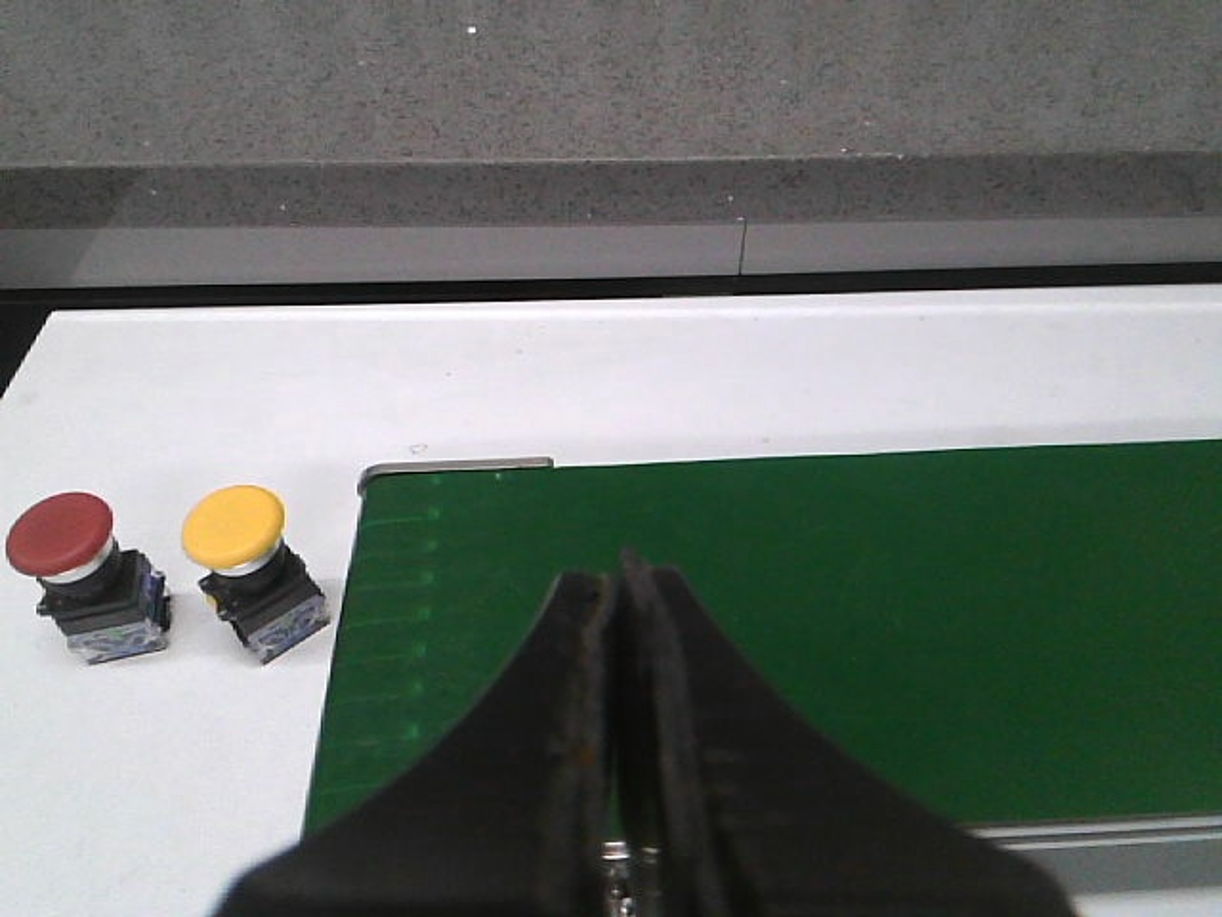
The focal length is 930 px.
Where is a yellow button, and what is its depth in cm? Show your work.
Position in the image: (235, 526)
Edge pixels: (184, 527), (283, 527)
Size in the image = 283 - 184 = 99 px
Real size: about 3.7 cm
Depth = focal length * real size / size in the image = 930 * 3.7 / 99 = 34.8 cm
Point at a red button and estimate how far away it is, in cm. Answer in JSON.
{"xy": [62, 533], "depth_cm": 35.9}
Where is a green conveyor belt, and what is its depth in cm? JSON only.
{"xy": [990, 619], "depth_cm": 33.4}
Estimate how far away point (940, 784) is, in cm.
29.6
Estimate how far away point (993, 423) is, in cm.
49.1
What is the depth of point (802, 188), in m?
0.508
